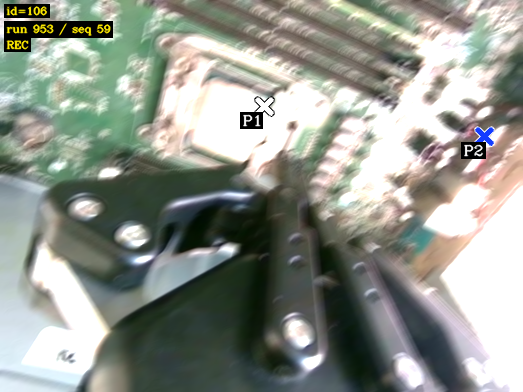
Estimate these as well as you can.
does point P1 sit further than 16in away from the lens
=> no
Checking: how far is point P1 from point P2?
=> 5.2in or so.
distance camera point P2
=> I'd estimate 7.6in.
